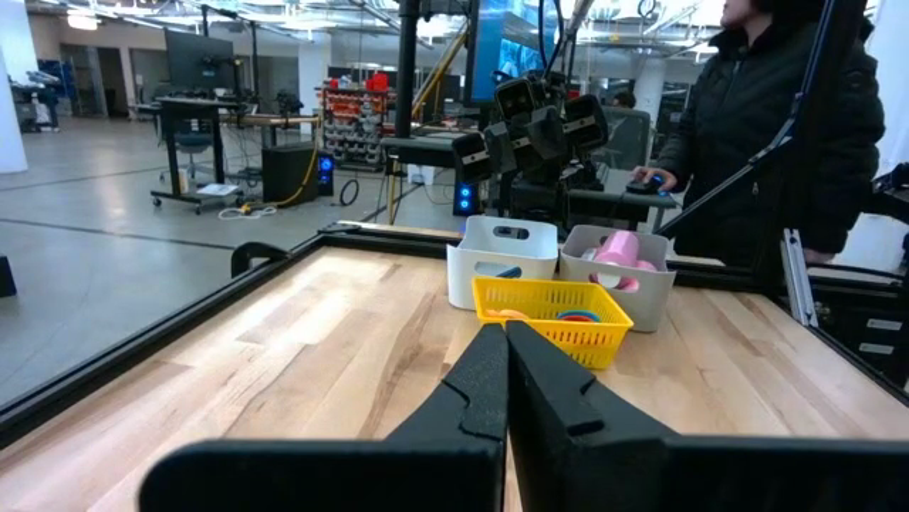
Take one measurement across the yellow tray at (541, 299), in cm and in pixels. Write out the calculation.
Real size ≈ 17.2 cm
Opposite edges: (479, 277), (622, 339)
Size in pixels = √((622 - 479)² + (339 - 277)²) = 156 px
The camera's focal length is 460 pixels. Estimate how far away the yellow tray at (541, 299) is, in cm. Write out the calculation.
Depth = focal length · real size / size in pixels = 460 · 17.2 / 156 = 50.7 cm
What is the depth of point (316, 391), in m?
0.399
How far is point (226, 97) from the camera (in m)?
3.625
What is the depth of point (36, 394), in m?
0.348
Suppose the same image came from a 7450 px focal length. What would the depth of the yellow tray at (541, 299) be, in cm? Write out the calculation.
Depth = focal length · real size / size in pixels = 7450 · 17.2 / 156 = 821.4 cm
